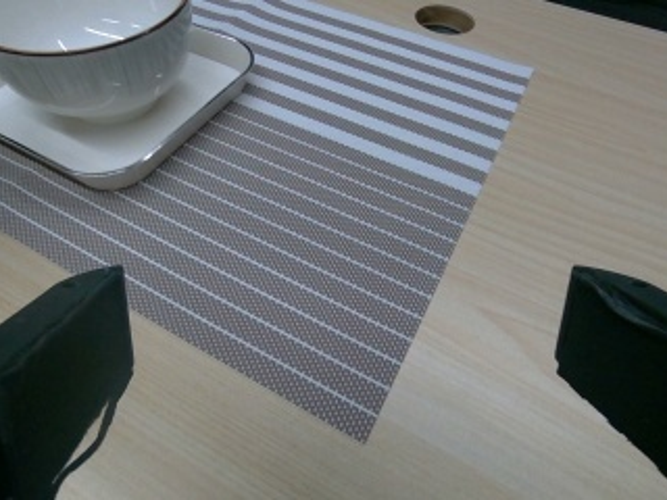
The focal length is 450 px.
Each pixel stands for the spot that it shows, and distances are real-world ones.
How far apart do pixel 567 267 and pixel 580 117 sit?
0.135m

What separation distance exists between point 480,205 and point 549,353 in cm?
8.9

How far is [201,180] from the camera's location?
0.252 m

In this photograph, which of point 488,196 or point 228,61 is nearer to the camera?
point 488,196

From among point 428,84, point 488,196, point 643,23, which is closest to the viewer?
point 488,196

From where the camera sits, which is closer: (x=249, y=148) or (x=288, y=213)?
(x=288, y=213)

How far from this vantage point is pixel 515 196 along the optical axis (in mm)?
266

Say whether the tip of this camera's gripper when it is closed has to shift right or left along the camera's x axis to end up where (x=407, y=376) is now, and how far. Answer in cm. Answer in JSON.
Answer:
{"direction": "right", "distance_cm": 3.0}

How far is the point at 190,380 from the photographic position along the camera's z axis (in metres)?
0.185

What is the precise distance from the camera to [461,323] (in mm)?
213

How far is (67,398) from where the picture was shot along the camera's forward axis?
0.215 feet

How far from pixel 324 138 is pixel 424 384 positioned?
15.9 centimetres

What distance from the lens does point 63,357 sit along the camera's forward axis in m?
0.064

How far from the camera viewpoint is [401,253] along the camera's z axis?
0.234m

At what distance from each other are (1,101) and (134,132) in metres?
0.096

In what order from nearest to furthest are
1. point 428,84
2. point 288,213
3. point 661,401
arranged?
1. point 661,401
2. point 288,213
3. point 428,84

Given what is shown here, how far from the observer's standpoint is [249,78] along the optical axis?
0.313 metres

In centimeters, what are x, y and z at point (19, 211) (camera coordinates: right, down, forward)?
(-16.6, -2.0, 22.8)

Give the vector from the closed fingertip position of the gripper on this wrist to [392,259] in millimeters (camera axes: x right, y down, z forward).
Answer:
(28, -2, 119)

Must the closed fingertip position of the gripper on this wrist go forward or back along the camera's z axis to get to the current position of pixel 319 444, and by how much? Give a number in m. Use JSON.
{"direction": "forward", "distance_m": 0.063}

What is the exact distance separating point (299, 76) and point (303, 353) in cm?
20.8

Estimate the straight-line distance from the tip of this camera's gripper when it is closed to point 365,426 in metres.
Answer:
0.095

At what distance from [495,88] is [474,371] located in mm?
219

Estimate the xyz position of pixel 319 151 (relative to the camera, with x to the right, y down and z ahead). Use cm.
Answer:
(-0.9, -6.0, 27.5)

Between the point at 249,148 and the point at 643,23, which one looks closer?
the point at 249,148

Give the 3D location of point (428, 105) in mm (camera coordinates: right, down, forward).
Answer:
(64, -98, 311)

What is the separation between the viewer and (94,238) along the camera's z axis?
222mm
